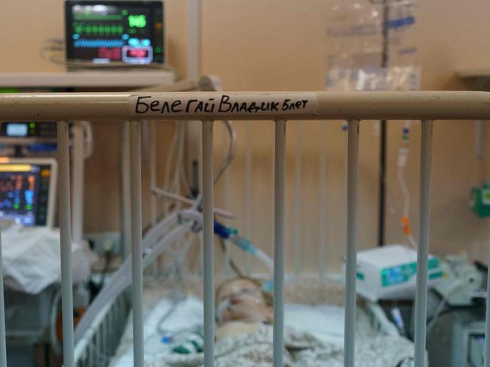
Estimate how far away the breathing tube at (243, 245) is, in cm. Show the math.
Endpoints: (214, 224), (273, 264)
True span ≈ 23.0 cm
Span in pixels = √((273 - 214)² + (264 - 224)²) = 71 px
Focal length ≈ 550 px
Distance from the camera = focal length · true span / span in pixels = 550 · 23.0 / 71 = 178.2 cm
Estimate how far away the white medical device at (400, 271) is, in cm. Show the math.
Endpoints: (356, 273), (443, 269)
True span ≈ 31.0 cm
Span in pixels = √((443 - 356)² + (273 - 269)²) = 87 px
Distance from the camera = focal length · true span / span in pixels = 550 · 31.0 / 87 = 196.0 cm
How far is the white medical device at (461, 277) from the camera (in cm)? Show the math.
Endpoints: (458, 254), (458, 306)
True span ≈ 18.4 cm
Span in pixels = 306 - 254 = 52 px
Distance from the camera = focal length · true span / span in pixels = 550 · 18.4 / 52 = 194.6 cm
